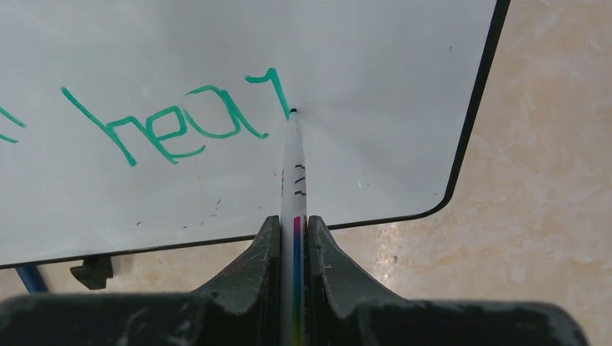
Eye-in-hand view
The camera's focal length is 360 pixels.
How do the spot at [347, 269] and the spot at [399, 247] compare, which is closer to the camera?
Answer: the spot at [347, 269]
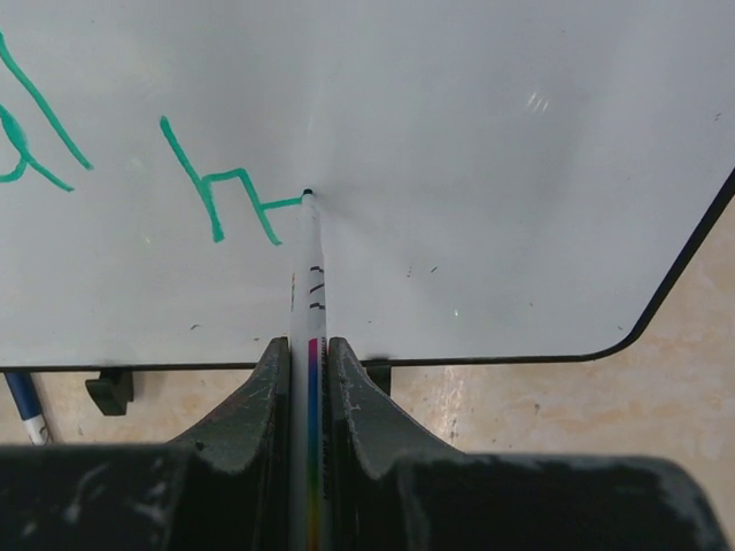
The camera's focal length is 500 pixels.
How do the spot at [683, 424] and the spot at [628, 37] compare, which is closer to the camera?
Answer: the spot at [628, 37]
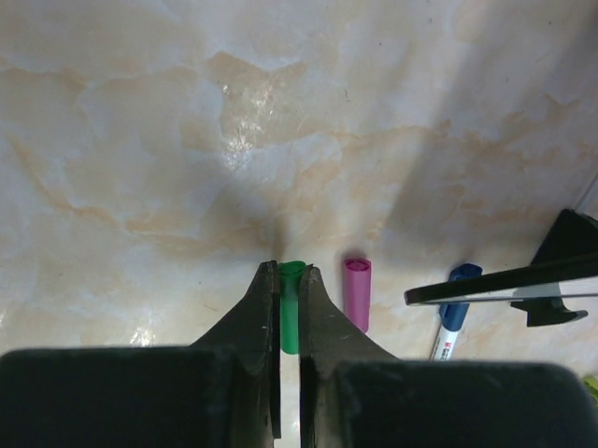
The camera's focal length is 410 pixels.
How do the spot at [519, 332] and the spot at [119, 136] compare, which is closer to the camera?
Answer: the spot at [119, 136]
